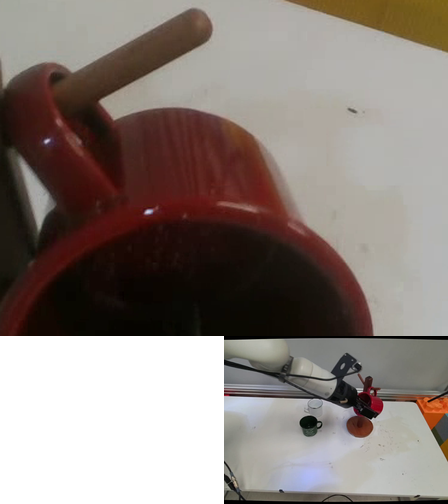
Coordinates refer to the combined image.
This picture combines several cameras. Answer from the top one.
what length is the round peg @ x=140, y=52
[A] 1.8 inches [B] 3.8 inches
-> [A]
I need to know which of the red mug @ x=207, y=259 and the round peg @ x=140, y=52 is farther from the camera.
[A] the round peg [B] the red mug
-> [B]
